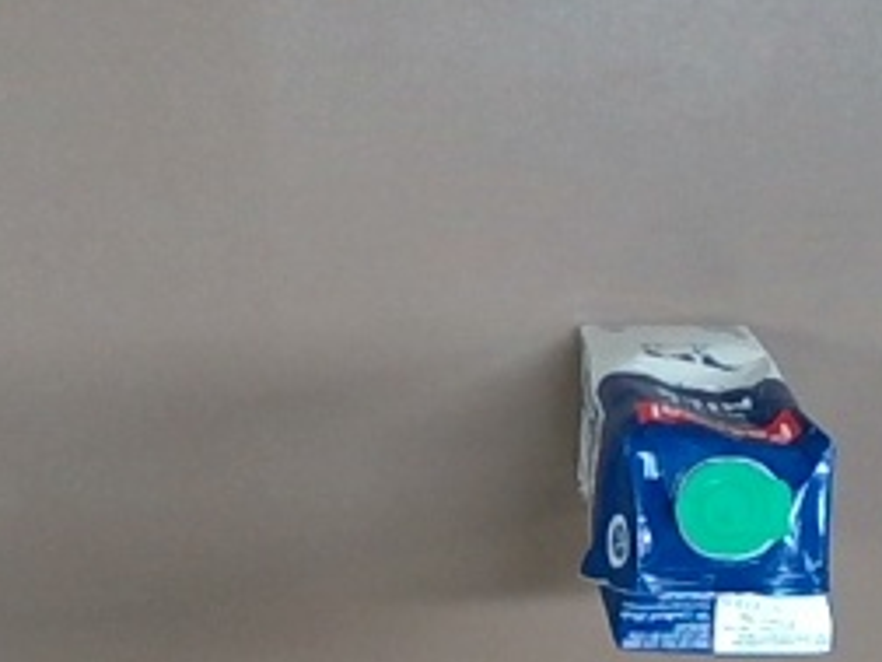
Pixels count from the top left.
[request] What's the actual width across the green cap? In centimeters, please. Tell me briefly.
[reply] roughly 3.5 centimeters
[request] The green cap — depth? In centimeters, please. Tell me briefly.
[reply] Around 42.2 centimeters.
